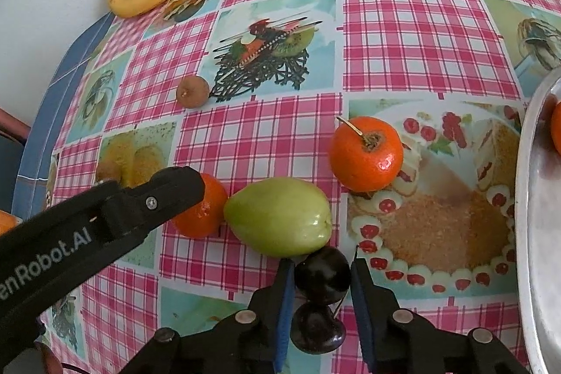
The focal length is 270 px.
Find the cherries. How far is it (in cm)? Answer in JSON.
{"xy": [321, 275], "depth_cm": 11.2}
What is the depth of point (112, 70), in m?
0.23
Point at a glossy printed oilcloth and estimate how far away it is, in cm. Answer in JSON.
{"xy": [424, 43], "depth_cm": 15.3}
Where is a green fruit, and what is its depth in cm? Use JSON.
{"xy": [278, 222], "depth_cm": 11.2}
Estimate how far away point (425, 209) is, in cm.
13.2
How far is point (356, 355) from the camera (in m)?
0.12
